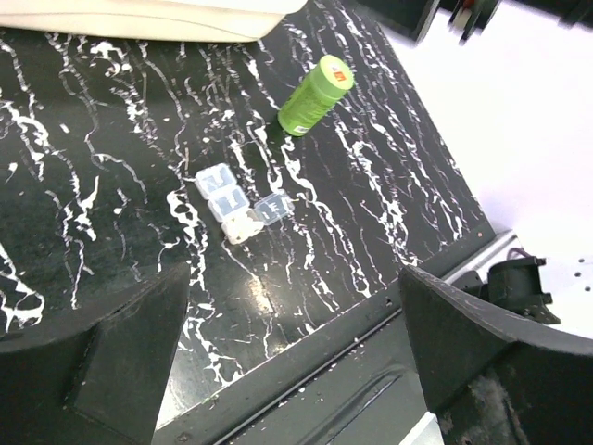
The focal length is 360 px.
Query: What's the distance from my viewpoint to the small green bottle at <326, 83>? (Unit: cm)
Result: 42 centimetres
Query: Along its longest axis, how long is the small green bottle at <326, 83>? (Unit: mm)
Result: 113 millimetres
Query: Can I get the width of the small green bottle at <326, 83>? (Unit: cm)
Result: 5 centimetres
